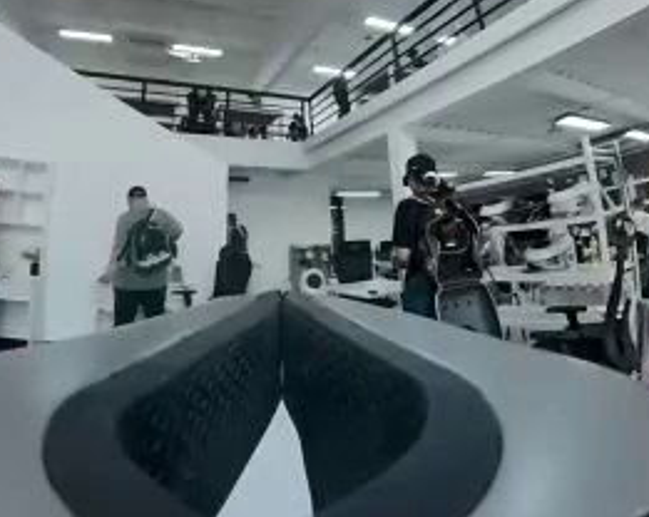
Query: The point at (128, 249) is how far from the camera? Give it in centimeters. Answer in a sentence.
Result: The point at (128, 249) lies at roughly 303.8 cm from the camera.
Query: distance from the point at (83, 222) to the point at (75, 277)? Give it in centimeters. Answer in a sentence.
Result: In the real scene, the point at (83, 222) and the point at (75, 277) are separated by 53.8 cm, point to point.
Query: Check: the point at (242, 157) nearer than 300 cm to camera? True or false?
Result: false
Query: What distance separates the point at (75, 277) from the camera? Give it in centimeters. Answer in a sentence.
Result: Seen from the camera, the point at (75, 277) lies at a depth of 334.1 cm.
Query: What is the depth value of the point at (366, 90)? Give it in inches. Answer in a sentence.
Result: The range from the camera to the point at (366, 90) is 195.7 in.
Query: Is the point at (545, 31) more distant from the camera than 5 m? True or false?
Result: false
